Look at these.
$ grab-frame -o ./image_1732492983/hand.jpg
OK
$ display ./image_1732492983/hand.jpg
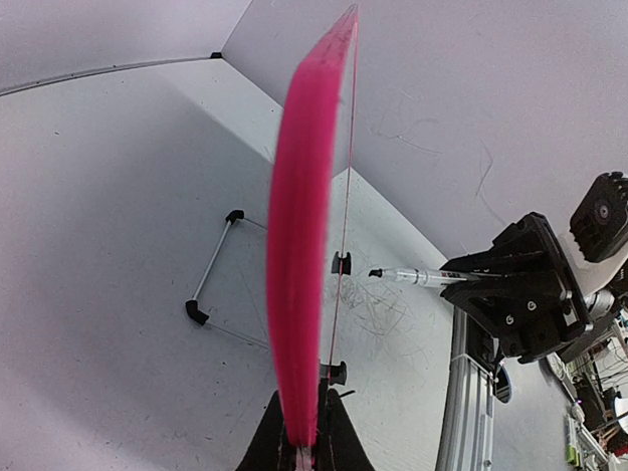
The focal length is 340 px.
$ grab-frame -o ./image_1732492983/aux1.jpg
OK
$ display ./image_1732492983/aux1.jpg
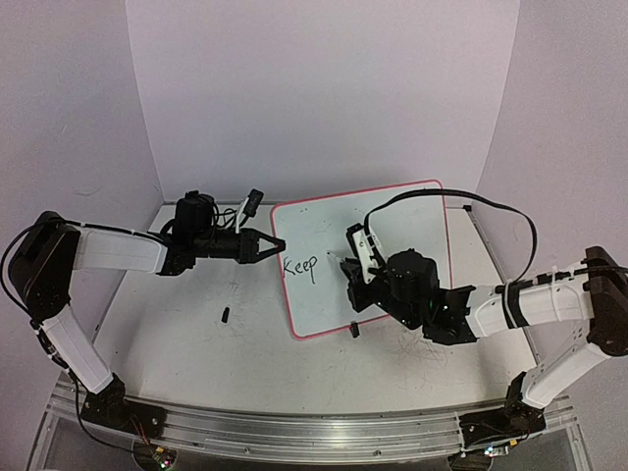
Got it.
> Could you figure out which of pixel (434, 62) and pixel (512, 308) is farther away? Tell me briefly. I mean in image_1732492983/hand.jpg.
Probably pixel (434, 62).
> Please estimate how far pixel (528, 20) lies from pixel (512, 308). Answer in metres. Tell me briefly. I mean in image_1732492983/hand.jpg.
0.588 metres
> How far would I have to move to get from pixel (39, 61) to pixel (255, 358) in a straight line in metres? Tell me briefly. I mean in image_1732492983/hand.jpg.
I get 0.474 metres.
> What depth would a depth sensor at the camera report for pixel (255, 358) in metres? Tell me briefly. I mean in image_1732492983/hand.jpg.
Close to 0.304 metres.
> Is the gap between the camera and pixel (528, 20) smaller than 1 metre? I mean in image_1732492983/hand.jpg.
Yes.
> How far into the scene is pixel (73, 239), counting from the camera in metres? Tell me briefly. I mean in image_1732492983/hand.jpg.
Pixel (73, 239) sits about 0.256 metres away.
